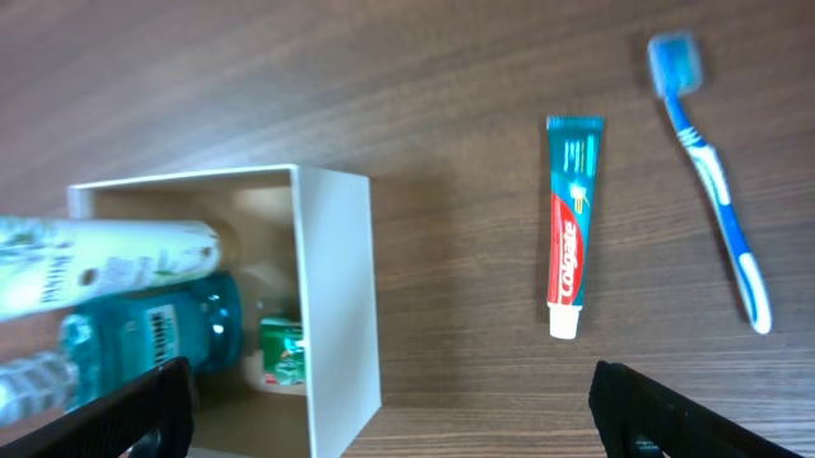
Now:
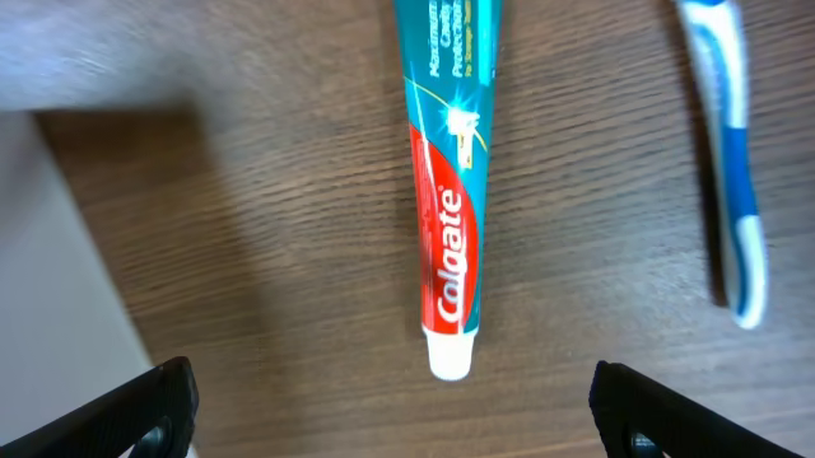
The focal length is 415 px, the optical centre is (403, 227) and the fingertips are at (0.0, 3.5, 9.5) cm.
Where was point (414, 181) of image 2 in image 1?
[550, 220]
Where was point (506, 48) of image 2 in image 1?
[601, 163]
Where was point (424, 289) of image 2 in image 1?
[551, 275]
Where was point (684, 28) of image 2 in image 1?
[690, 158]
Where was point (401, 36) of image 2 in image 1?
[550, 154]
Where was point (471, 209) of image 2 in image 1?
[580, 233]
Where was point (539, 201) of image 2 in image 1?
[619, 241]
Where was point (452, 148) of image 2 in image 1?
[572, 203]
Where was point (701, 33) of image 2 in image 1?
[698, 160]
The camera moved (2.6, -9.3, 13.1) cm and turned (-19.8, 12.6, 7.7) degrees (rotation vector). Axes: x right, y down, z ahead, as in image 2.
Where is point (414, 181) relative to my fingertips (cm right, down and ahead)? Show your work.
Same point in image 1: (550, 220)
Lens distortion: small
With the camera's turn undone = (550, 220) rotated by (19.8, -12.6, -7.7) degrees = (448, 59)
Parallax in y = 59 − 181 = -122 px
Pixels from centre = 59 − 227 = -168 px
Depth = (focal length × move down − pixels from centre × move ahead) ÷ parallax = (415 × (-9.3) − (-168) × 13.1) ÷ (-122) = (-3859.5 − (-2200.8)) ÷ (-122) = -1658.7 ÷ (-122) = 13.6 cm
Right of the camera = (x − centre x) × depth ÷ focal length = (414 − 403) × 13.6 ÷ 415 = 0.4 cm
Down from the camera = (y − centre y) × depth ÷ focal length = (181 − 227) × 13.6 ÷ 415 = -1.5 cm
From the fingertips = (right, down, depth) − fingertips = (0.4, -1.5, 13.6) − (0.0, 3.5, 9.5) = (0.4, -5.0, 4.1) cm
Is that point where the fingertips would close? no
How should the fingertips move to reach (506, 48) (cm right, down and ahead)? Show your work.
Same point in image 1: (601, 163)
Lens distortion: small
With the camera's turn undone = (601, 163) rotated by (19.8, -12.6, -7.7) degrees = (495, -10)
Parallax in y = -10 − 48 = -58 px
Pixels from centre = -10 − 227 = -237 px
Depth = (focal length × move down − pixels from centre × move ahead) ÷ parallax = (415 × (-9.3) − (-237) × 13.1) ÷ (-58) = (-3859.5 − (-3104.7)) ÷ (-58) = -754.8 ÷ (-58) = 13.0 cm
Right of the camera = (x − centre x) × depth ÷ focal length = (506 − 403) × 13.0 ÷ 415 = 3.2 cm
Down from the camera = (y − centre y) × depth ÷ focal length = (48 − 227) × 13.0 ÷ 415 = -5.6 cm
From the fingertips = (right, down, depth) − fingertips = (3.2, -5.6, 13.0) − (0.0, 3.5, 9.5) = (3.2, -9.1, 3.5) cm
Is that point where the fingertips would close? no
